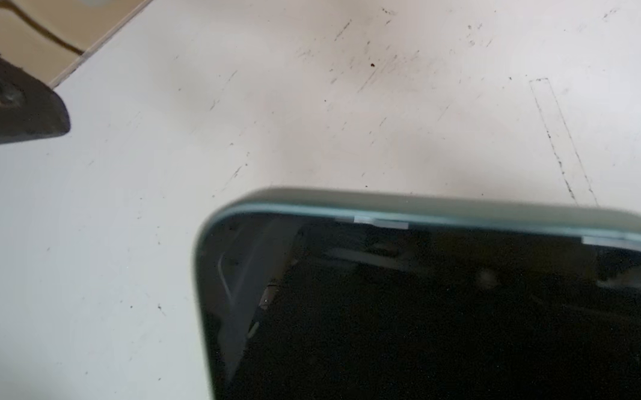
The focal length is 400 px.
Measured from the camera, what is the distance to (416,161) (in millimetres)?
231

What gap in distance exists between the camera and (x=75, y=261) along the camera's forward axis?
0.877 ft

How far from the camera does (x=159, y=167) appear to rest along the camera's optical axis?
11.02 inches

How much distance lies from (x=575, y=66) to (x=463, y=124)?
84mm

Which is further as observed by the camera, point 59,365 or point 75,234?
point 75,234

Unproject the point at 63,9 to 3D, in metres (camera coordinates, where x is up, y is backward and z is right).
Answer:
(0.153, -0.402, -0.208)

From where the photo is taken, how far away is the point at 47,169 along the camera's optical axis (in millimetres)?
303

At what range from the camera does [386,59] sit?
268 mm

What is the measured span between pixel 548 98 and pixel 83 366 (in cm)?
28.4

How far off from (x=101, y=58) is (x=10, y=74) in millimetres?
202

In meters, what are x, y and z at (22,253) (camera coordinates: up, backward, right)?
(-0.027, -0.279, -0.159)

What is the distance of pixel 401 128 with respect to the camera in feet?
0.796

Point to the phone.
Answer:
(454, 367)

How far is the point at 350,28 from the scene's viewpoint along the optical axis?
0.942ft

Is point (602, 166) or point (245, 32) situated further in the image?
point (245, 32)

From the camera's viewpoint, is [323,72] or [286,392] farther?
[323,72]

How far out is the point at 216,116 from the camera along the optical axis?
286 mm
